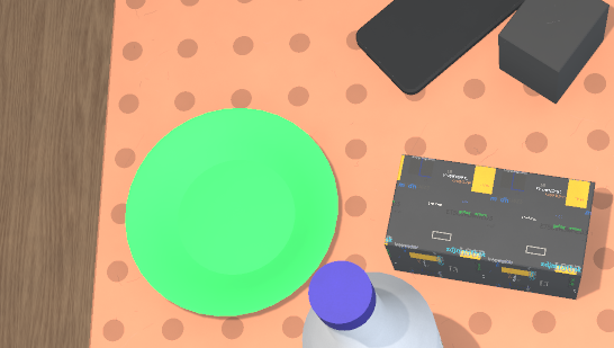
<question>How far off is the box at (552,36) from whoever took this picture, in metres? Round it. Answer in JSON.</question>
<answer>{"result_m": 0.82}</answer>
<question>From the camera, how far is pixel (78,253), in metres? Round it. Answer in JSON.</question>
<answer>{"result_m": 1.69}</answer>
<question>depth check: pixel (366,319) beyond pixel (595,142)? Answer in JSON.</question>
<answer>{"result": false}</answer>
<question>Depth of pixel (141,160) from the viewer, in metres? Round it. Answer in JSON.</question>
<answer>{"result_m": 0.91}</answer>
<question>Where along the depth axis is pixel (288,240), counting from the camera, in metres? Round it. Answer in JSON.</question>
<answer>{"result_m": 0.87}</answer>
